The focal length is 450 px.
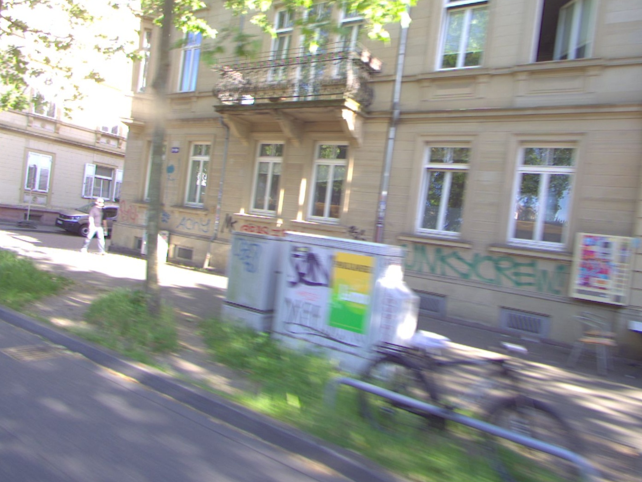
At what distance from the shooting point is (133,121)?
50.8 feet

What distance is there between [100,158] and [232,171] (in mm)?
18208

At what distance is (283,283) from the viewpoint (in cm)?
569

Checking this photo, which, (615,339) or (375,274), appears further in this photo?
(615,339)

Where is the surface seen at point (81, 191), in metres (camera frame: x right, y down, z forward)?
(-13.60, -2.70, 27.05)

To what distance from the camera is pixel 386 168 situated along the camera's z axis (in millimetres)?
10103

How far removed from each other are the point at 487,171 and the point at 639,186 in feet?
8.61

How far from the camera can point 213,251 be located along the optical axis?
13148 mm

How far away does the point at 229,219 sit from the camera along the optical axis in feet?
42.7

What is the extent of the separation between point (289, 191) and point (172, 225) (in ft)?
15.9

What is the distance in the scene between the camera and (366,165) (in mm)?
10443

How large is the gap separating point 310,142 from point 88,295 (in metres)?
5.92

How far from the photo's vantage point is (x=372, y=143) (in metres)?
10.4

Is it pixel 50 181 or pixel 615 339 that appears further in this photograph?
pixel 50 181

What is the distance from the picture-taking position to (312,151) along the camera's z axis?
37.4 feet

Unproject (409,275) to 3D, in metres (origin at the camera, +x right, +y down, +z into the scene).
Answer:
(1.93, 0.71, 9.69)

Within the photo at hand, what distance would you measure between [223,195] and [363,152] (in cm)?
464

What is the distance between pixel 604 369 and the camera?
6.24 metres

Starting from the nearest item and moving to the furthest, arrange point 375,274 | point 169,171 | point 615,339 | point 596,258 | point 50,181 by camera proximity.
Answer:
point 375,274
point 615,339
point 596,258
point 169,171
point 50,181

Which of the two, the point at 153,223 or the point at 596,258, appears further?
the point at 596,258

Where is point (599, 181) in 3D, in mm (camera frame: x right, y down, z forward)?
(4943, -1018, 7712)

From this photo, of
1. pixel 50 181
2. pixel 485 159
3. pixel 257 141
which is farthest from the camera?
pixel 50 181

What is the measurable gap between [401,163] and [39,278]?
7.54 m
